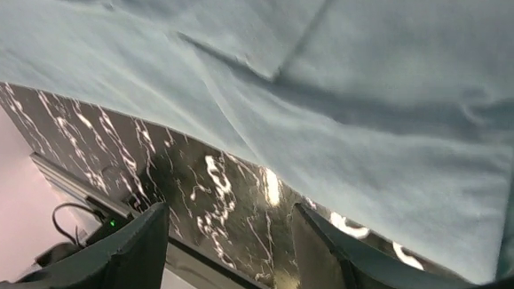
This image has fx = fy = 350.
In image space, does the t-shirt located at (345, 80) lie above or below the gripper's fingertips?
above
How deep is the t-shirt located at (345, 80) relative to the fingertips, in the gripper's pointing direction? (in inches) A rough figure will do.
about 2 inches
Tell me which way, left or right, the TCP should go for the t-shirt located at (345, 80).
right
